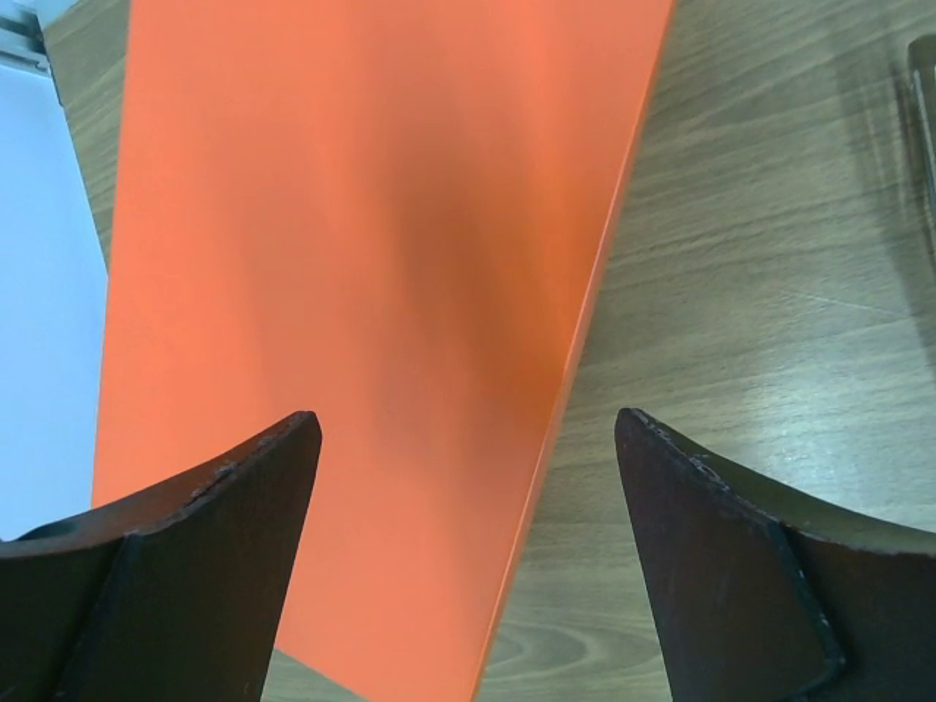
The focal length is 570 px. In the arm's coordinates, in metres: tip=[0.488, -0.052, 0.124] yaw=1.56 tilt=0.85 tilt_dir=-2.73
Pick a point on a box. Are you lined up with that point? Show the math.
Box: pixel (364, 220)
Going straight down, the gripper lands at: (578, 365)
Error right in the picture ≈ -0.052 m
Error up in the picture ≈ 0.057 m
Picture right, in the arm's axes = (cos(yaw), sin(yaw)) = (cos(1.56), sin(1.56)) = (0.011, 1.000)
Picture up, in the arm's axes = (-sin(yaw), cos(yaw)) = (-1.000, 0.011)
Move = error right * picture right + error up * picture up = -0.052 * (0.011, 1.000) + 0.057 * (-1.000, 0.011) = (-0.058, -0.051) m
Target = tip + move = (0.488, -0.052) + (-0.058, -0.051) = (0.430, -0.103) m
Distance to move = sqrt((-0.058)^2 + (-0.051)^2) = 0.077 m
Lined up (within 0.02 m)? 0.077 >= 0.02, so no
